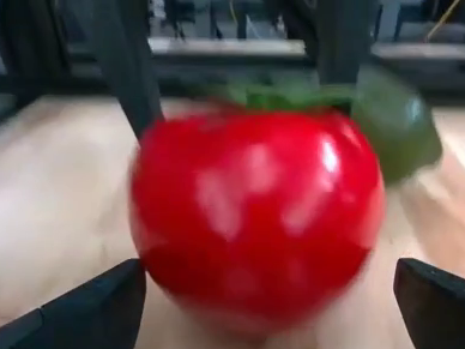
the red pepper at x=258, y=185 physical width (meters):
0.061
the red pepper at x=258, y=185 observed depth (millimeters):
82
